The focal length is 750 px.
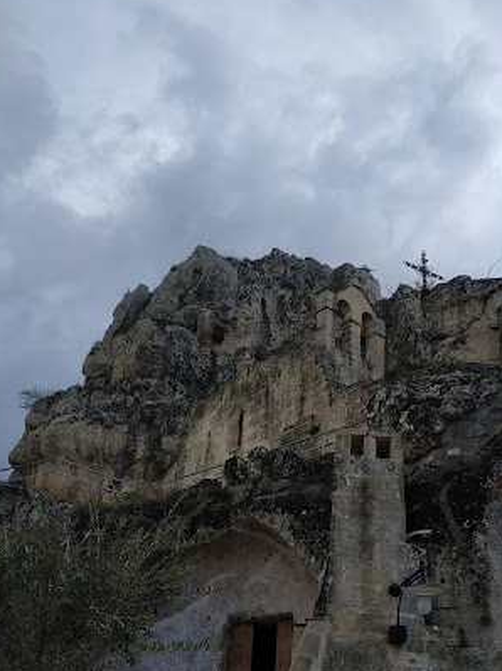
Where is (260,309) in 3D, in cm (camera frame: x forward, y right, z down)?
(3174, 41, -107)

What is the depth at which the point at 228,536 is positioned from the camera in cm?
1343

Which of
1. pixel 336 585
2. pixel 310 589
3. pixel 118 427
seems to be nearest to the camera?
pixel 336 585

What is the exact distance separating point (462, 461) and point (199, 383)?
58.8 feet

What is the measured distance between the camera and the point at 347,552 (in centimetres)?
971

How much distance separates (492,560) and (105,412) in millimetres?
17022

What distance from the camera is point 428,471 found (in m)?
11.1

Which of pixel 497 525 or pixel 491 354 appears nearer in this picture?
pixel 497 525

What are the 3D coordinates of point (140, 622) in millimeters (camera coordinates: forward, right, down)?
(6340, -955, 2478)

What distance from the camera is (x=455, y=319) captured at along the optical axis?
28.5 meters

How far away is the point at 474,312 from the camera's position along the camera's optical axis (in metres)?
28.2

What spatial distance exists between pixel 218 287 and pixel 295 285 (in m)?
3.94

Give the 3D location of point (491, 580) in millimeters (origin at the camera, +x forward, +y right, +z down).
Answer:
(9650, 3235, 3299)

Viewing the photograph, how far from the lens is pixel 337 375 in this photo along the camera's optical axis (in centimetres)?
2228

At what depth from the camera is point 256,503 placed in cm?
1285

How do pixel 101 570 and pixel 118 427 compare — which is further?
pixel 118 427

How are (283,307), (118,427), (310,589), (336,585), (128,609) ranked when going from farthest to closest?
(283,307), (118,427), (310,589), (336,585), (128,609)

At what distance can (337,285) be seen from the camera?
30.1 metres

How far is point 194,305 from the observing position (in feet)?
99.3

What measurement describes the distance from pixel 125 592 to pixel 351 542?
4415mm

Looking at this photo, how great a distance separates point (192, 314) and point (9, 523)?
22854mm

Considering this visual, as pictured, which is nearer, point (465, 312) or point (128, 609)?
point (128, 609)

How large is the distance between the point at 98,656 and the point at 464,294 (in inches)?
967
